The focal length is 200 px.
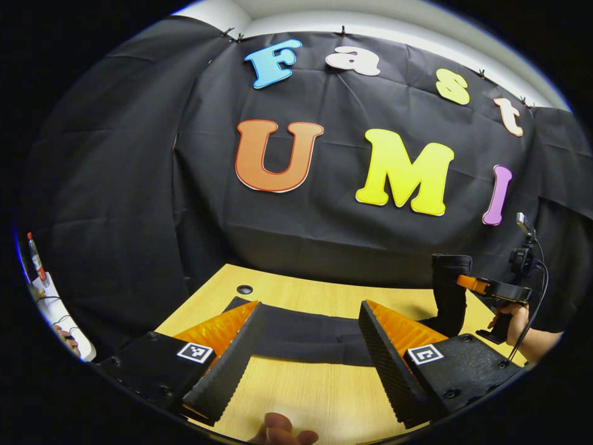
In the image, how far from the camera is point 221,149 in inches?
25.54

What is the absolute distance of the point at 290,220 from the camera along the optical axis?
2.155 ft

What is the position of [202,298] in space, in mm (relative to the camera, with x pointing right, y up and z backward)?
(-282, -248, -498)

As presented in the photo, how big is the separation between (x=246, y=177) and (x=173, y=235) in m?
0.423

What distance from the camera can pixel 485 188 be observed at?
19.98 inches

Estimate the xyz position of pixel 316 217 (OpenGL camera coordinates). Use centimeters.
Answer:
(6.5, 2.0, -64.1)

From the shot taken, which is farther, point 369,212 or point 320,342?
point 369,212

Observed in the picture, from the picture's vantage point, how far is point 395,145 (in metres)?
0.552

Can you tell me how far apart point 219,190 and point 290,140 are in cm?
32.1

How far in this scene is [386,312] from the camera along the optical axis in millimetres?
111

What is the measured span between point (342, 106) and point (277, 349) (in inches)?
32.63

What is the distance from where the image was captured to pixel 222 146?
25.43 inches

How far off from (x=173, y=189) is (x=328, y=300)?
75.1 cm

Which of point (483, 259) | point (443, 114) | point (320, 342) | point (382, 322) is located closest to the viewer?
point (382, 322)

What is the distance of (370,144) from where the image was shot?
0.568 m

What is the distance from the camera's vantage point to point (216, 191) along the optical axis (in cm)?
68.3

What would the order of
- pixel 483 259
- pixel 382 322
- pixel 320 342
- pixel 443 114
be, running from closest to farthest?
pixel 382 322 < pixel 320 342 < pixel 443 114 < pixel 483 259

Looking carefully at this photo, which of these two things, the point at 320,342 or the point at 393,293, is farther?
the point at 393,293

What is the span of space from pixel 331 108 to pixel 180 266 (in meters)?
0.941

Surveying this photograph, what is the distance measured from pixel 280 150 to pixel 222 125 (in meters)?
0.271

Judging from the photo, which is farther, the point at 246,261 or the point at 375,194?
the point at 246,261

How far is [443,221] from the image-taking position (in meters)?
0.584

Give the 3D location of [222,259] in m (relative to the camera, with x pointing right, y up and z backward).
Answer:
(-0.314, -0.173, -0.772)
